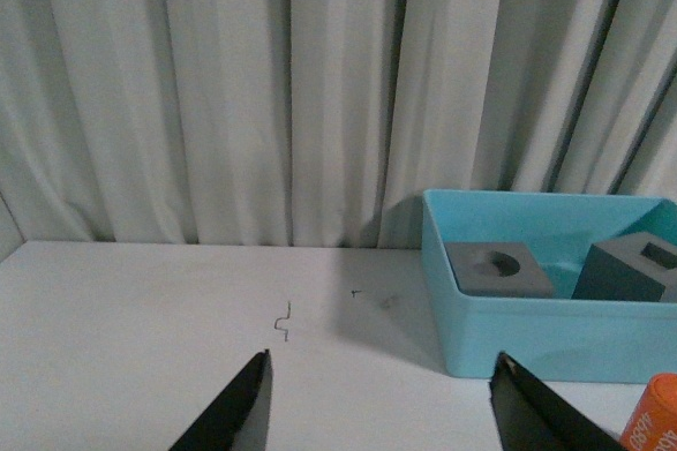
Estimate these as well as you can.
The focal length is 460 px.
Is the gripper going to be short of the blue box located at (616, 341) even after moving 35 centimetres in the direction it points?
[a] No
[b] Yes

[a]

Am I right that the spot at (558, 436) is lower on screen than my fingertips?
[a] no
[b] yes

[b]

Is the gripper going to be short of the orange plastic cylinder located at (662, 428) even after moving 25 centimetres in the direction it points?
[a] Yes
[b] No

[b]

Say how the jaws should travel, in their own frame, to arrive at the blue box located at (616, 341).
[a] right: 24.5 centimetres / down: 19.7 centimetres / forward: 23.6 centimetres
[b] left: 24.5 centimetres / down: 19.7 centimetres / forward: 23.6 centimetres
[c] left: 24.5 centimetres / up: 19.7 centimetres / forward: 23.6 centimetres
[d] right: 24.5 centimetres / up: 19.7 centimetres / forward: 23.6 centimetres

[a]

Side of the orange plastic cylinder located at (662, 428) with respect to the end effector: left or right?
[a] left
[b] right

[b]

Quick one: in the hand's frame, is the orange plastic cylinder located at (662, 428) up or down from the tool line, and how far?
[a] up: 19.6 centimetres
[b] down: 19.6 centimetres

[b]

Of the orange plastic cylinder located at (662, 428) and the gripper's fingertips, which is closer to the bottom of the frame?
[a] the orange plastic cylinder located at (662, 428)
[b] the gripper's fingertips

[a]

